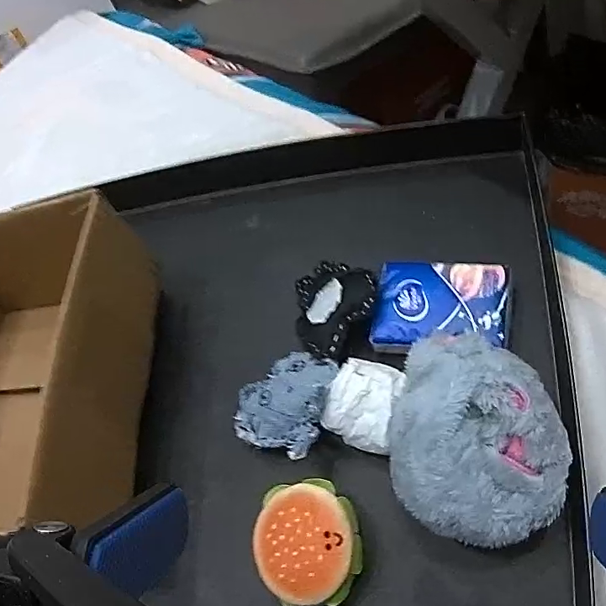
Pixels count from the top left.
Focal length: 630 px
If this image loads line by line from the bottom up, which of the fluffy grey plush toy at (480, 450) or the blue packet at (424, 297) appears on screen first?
the fluffy grey plush toy
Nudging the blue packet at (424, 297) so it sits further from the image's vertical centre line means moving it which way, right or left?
right
